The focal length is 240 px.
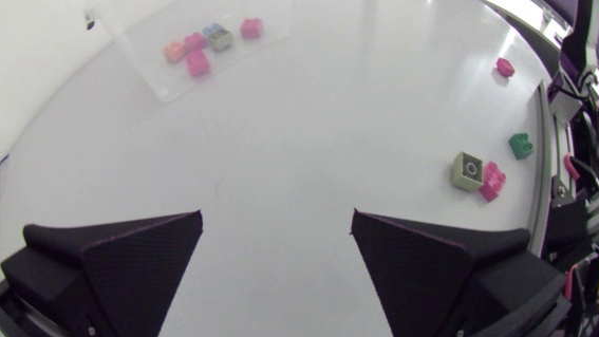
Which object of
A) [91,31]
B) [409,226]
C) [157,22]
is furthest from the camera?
[91,31]

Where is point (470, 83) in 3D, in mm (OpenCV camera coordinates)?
(277, -127, 293)

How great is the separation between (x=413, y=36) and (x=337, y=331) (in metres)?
0.449

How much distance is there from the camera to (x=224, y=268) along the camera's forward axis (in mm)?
190

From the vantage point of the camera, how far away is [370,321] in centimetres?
16.5

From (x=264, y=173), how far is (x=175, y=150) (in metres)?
0.112

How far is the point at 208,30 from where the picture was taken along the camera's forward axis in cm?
23.8

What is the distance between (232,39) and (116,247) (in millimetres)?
302

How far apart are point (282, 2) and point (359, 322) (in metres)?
0.389

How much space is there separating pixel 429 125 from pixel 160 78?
332 millimetres

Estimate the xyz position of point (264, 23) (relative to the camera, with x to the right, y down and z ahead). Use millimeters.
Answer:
(-46, -206, 294)

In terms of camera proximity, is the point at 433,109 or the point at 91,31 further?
the point at 91,31

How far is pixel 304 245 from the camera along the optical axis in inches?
7.84

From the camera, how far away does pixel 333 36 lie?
34.4 centimetres

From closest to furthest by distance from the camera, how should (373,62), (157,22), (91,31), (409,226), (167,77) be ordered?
(409,226) → (157,22) → (167,77) → (373,62) → (91,31)

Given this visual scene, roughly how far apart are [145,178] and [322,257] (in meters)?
0.209

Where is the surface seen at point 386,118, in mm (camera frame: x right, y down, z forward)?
(101, -56, 261)

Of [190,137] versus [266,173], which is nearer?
[266,173]

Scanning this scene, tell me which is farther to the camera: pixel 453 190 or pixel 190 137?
pixel 190 137

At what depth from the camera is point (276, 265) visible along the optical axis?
0.191m

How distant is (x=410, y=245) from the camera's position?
6.6cm

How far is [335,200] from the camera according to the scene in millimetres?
218

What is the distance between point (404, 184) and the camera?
0.730 feet
